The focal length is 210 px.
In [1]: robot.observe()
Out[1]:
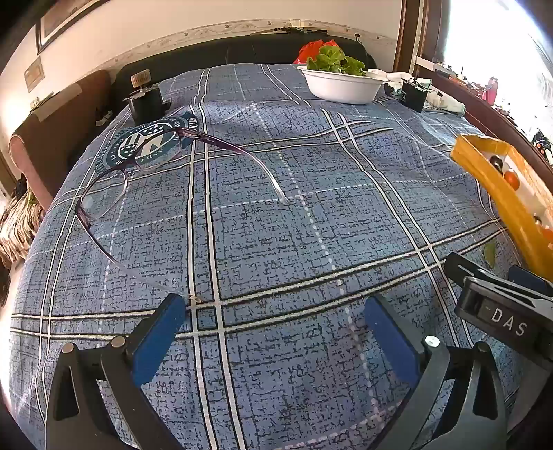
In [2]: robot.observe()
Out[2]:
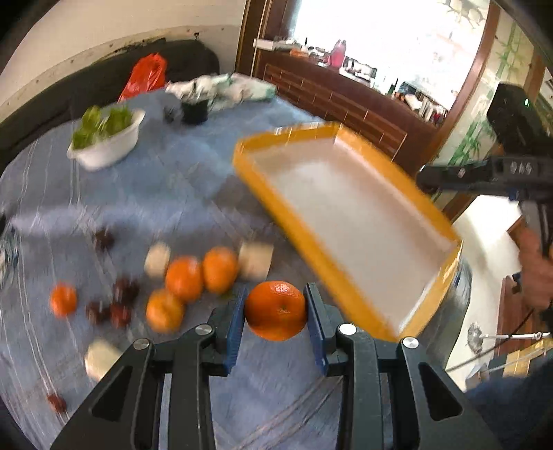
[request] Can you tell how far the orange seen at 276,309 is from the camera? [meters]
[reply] About 0.101 metres
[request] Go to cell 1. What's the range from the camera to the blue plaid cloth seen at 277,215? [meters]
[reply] About 0.150 metres
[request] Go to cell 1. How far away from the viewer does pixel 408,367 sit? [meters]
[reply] About 0.056 metres
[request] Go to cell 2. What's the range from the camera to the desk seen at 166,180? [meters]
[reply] About 0.268 metres
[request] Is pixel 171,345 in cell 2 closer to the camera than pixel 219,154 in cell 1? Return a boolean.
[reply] True
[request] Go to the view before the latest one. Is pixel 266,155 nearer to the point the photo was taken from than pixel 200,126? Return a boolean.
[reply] True
